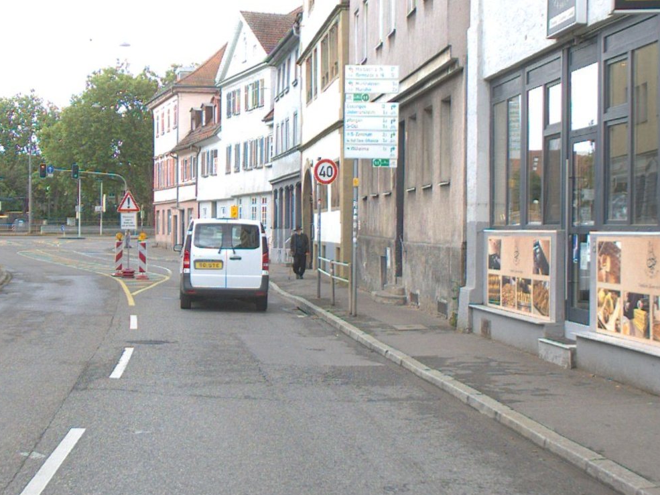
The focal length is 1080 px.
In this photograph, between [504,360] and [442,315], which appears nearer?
[504,360]

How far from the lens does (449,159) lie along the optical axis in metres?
19.6

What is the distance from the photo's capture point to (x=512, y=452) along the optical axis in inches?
334

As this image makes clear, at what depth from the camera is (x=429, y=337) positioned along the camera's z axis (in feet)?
53.9

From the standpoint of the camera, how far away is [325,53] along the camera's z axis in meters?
36.1

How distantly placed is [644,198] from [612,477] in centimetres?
485

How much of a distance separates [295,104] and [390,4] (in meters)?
23.8

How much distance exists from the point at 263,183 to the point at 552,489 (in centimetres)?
5153

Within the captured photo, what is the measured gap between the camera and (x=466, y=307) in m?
17.0

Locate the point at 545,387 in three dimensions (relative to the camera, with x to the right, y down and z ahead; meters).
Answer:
(2.12, 1.32, 11.00)

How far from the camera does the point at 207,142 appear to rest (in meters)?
69.0

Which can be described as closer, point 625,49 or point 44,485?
point 44,485

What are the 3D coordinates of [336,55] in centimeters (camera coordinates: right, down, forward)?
(19, -571, 3394)

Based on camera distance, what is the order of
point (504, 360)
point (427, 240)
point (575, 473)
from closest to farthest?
point (575, 473) < point (504, 360) < point (427, 240)

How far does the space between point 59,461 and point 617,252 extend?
22.2 ft

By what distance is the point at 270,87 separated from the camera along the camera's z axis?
189 feet

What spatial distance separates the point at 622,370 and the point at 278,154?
138 feet

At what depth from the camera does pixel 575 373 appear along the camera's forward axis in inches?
476

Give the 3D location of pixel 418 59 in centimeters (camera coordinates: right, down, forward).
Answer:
(164, -334, 2045)

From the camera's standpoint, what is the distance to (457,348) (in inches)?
587

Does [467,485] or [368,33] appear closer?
[467,485]

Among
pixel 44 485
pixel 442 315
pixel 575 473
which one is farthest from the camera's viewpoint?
pixel 442 315

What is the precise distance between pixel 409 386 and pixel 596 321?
7.43 feet
